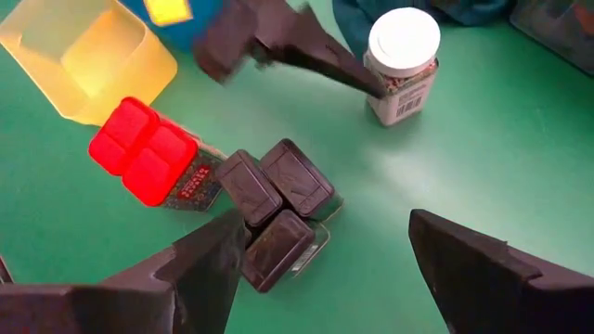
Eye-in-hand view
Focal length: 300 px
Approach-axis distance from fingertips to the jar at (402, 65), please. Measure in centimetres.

I'd say 10.9 centimetres.

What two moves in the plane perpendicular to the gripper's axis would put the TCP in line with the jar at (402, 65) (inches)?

It's 2.2 inches right and 2.0 inches up.

